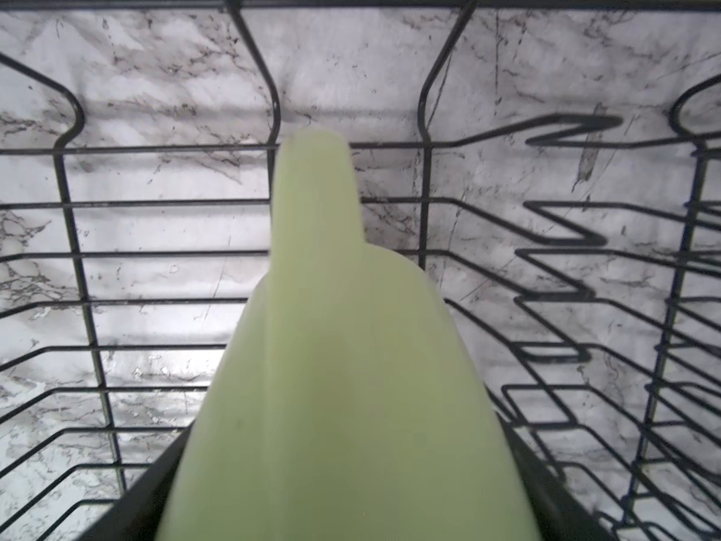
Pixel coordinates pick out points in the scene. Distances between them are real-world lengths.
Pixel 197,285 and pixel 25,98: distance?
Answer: approximately 13.2 cm
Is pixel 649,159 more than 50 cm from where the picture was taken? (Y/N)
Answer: N
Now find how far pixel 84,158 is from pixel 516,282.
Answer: approximately 26.9 cm
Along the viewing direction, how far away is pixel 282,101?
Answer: approximately 16.4 cm
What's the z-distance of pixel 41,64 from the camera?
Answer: approximately 14.9 cm
